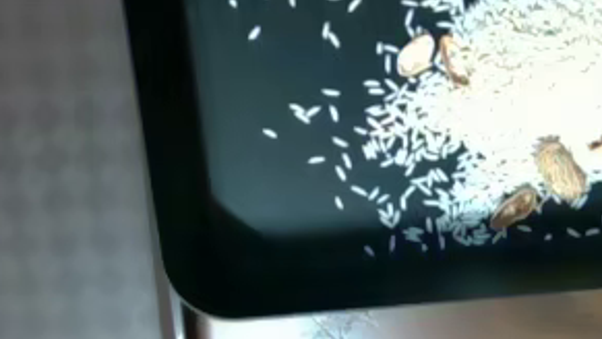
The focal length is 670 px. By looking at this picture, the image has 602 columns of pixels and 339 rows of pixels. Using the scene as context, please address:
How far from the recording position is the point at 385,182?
0.901 ft

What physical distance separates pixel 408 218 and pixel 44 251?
0.155 metres

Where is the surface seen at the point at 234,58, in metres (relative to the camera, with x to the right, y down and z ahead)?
(-0.025, -0.044, 0.277)

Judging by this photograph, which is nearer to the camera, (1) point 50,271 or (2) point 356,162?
(2) point 356,162

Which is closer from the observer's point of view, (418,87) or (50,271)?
(418,87)

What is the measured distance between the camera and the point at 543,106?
0.853 ft

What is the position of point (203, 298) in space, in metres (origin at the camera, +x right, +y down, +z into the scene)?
(-0.035, 0.049, 0.256)

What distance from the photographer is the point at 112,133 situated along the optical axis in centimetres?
28.8

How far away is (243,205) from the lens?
0.285 metres

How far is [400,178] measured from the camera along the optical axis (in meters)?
0.273

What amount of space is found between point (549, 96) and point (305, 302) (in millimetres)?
126

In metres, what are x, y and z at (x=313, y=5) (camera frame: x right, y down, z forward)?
(0.006, -0.065, 0.270)

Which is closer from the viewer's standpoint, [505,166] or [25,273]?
[505,166]

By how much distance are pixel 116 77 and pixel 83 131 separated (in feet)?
0.087

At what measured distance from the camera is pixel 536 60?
0.258 metres

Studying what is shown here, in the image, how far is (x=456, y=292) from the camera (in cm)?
25.3

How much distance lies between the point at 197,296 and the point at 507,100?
0.142 metres

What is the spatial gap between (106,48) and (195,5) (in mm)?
40

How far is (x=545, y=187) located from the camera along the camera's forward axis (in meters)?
0.264

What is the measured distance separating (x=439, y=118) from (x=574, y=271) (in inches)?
3.21

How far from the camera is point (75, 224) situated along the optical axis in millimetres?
295
